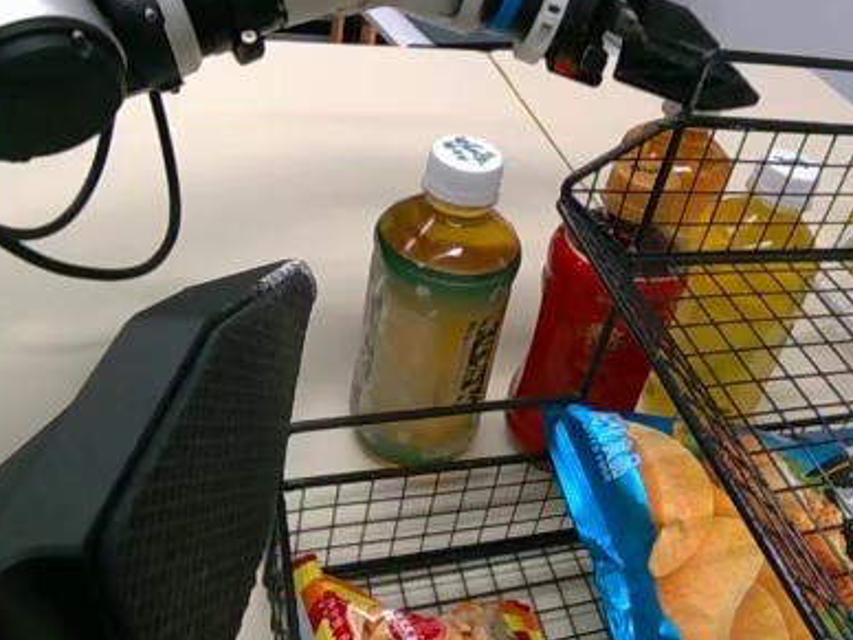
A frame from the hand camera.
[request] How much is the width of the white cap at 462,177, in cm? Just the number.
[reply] 2.7
